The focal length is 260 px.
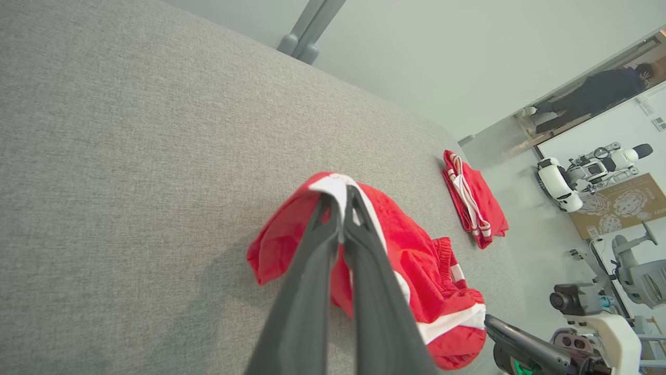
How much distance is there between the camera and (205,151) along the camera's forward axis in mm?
215

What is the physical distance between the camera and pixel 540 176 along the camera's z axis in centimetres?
274.7

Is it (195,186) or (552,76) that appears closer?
(195,186)

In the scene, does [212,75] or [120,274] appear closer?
[120,274]

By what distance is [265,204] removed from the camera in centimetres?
22.7

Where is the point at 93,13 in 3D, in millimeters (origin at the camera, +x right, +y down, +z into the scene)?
(-212, -148, 212)

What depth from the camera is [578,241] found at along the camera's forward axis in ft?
9.075

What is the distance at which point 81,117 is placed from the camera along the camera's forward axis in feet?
0.561

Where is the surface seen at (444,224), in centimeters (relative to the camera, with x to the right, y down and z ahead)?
(18.0, 7.1, 40.5)

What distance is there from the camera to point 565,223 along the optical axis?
110.68 inches

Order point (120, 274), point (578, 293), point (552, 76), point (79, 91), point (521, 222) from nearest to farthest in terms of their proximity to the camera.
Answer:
1. point (120, 274)
2. point (79, 91)
3. point (578, 293)
4. point (552, 76)
5. point (521, 222)

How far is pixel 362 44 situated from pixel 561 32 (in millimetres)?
628

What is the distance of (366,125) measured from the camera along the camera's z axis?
0.394 meters

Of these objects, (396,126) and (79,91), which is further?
(396,126)

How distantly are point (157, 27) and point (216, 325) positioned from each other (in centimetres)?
28.2

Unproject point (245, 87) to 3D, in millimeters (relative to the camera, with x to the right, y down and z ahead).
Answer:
(-95, -102, 278)

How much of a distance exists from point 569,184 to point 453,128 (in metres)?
2.658

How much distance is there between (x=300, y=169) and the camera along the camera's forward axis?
270mm

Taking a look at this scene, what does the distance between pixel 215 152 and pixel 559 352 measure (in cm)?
36.9

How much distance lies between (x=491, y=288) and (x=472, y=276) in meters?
0.066

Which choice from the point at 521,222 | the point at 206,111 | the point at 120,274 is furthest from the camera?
the point at 521,222

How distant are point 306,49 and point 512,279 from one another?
71.3cm

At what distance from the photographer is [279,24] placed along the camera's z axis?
601 mm
